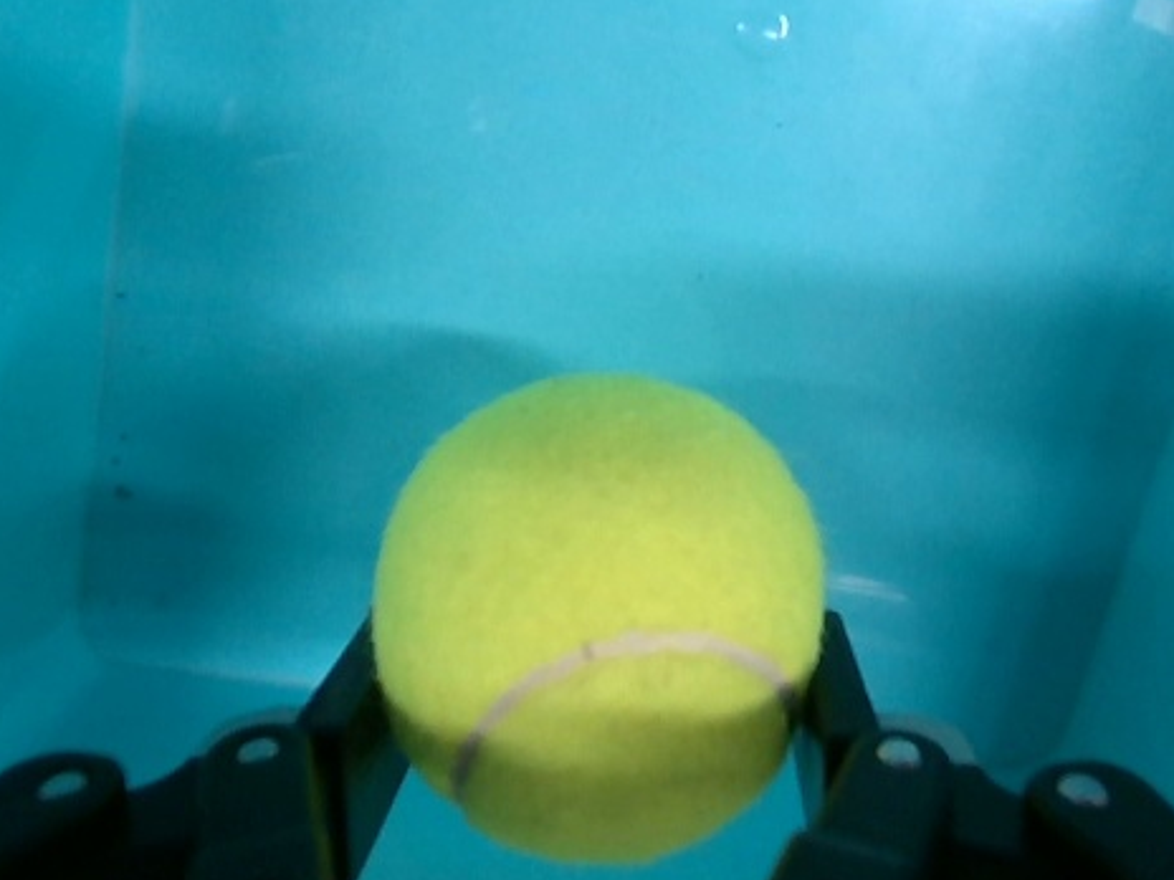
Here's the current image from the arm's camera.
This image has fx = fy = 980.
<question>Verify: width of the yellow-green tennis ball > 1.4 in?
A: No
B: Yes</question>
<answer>B</answer>
